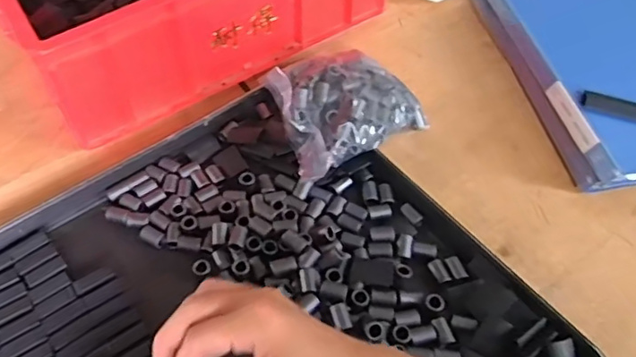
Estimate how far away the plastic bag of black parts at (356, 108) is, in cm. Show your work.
Endpoints: (286, 137), (408, 88)
True size ≈ 13.1 cm
Size in pixels = sqrt((408 - 286)^2 + (137 - 88)^2) = 131 px
Focal length ≈ 570 px
Distance = focal length * true size / size in pixels = 570 * 13.1 / 131 = 57.0 cm
